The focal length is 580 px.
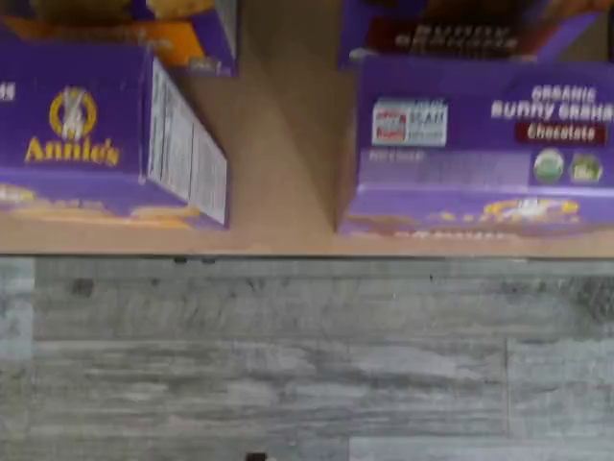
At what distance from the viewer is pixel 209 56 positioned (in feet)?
1.202

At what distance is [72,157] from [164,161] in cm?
3.5

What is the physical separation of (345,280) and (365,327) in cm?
4.0

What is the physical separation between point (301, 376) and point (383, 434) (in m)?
0.077

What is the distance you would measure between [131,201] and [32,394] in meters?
0.287

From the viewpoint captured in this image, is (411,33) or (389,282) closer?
(411,33)

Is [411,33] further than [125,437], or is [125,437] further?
[125,437]

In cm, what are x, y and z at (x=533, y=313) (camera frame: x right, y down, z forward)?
(17.3, 5.7, 46.1)

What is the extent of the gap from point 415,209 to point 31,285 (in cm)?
34.7

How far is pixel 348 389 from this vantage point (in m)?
0.457

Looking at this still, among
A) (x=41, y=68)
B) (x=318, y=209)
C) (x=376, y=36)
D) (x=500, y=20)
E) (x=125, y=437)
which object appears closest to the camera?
(x=41, y=68)

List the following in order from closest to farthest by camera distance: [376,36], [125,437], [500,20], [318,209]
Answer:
[500,20], [376,36], [318,209], [125,437]

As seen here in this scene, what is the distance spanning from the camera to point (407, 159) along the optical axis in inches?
7.72

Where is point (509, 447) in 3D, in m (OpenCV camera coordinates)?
(0.152, 0.160, 0.454)

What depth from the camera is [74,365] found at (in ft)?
1.496

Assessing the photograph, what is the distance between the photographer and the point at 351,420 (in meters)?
0.455

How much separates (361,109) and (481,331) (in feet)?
1.017

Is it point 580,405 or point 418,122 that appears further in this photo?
point 580,405

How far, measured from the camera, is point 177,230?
15.50 inches

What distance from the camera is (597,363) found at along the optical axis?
0.459 meters

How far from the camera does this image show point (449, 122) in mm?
197

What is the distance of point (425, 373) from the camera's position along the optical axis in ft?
1.502

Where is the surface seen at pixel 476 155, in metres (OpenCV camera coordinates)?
(0.055, -0.029, 0.197)
